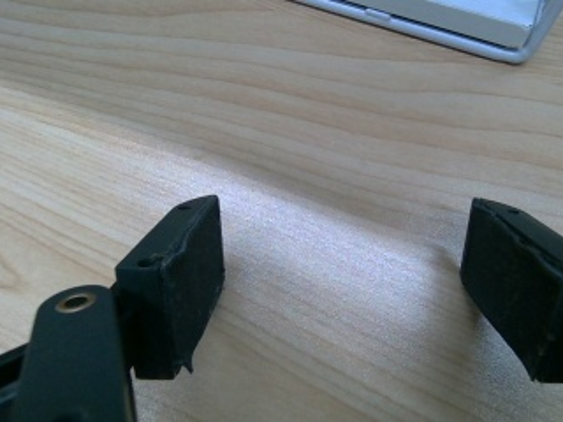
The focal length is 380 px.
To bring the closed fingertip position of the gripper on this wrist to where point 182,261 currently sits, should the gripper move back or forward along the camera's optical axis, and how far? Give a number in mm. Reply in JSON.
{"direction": "back", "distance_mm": 43}

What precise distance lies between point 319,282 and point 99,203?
71 mm

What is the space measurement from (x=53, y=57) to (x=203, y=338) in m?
0.127

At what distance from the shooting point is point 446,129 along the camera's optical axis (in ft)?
0.414

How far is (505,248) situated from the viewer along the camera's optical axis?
0.239ft

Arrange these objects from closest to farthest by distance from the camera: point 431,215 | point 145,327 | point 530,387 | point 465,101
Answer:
point 145,327, point 530,387, point 431,215, point 465,101

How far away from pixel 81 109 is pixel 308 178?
0.085 metres

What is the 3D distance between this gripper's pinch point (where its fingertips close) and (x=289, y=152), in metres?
0.033

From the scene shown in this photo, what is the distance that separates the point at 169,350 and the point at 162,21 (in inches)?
5.62

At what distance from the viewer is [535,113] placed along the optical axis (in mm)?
127

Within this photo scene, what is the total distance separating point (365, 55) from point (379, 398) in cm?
11.9

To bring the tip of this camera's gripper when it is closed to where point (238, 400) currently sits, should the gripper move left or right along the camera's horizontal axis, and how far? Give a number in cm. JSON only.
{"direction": "left", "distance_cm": 2.8}

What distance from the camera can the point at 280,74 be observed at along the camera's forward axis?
0.469 ft

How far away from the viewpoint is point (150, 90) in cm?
14.3

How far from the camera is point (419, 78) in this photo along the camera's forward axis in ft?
0.453

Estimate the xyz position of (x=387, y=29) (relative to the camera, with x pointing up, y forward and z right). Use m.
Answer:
(0.074, 0.152, 0.043)

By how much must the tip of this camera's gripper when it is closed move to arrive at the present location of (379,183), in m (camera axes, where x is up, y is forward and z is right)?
(0.015, 0.006, 0.013)

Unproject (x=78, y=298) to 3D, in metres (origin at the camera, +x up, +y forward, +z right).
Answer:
(-0.014, 0.064, -0.033)

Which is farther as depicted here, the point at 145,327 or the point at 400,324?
the point at 400,324

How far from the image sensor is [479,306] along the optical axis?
92 mm

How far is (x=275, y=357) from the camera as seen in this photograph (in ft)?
0.313

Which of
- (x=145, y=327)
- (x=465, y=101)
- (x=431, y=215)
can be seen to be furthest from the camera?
(x=465, y=101)

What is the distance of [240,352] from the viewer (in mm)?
97

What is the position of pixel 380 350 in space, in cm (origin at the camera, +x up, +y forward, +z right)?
(-3.5, 9.4, 2.5)

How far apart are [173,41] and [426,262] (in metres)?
0.128

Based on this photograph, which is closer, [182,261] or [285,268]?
[182,261]

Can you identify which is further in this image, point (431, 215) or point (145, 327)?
point (431, 215)
